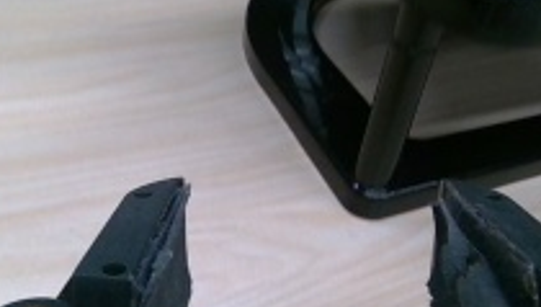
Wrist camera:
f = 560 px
Operator: Camera-to-point at 364,303 range?
Robot: About 205 mm
Operator: What's the z-distance of the point at 508,210 from the camera?
Robot: About 94 mm
Operator: Identify the one closer to the camera: the point at 75,138 or the point at 212,34.
Robot: The point at 75,138
Operator: Give me the depth of the point at 65,122.
Robot: About 265 mm
Operator: What's the z-distance of the point at 452,156 from the camera?
Robot: About 257 mm
Operator: Does the gap between the lens and the point at 511,166 exceed 200 mm?
Robot: Yep
Operator: Quick check: how far is the point at 511,166 from the point at 212,34?
Robot: About 183 mm
